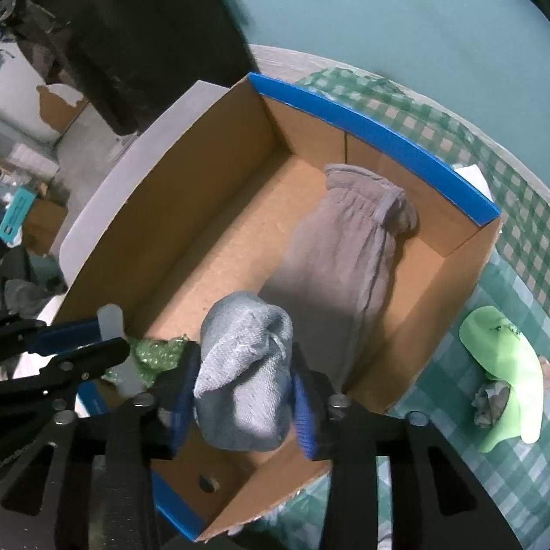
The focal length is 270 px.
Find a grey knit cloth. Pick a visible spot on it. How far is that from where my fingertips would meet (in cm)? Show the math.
Where the fingertips would meet: pixel (242, 356), depth ≈ 12.9 cm
Grey knit cloth: pixel (242, 384), depth ≈ 10.2 cm
Forward = object depth − fingertip depth = 10.2 − 12.9 = -2.7 cm
Right of the fingertips ≈ 0.0 cm
Down from the fingertips ≈ 0.4 cm
Distance = √(forward² + right² + down²) = √((-2.7)² + 0.0² + 0.4²) = 2.7 cm
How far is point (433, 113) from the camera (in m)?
0.480
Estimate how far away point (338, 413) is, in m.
0.072
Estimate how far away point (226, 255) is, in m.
0.278
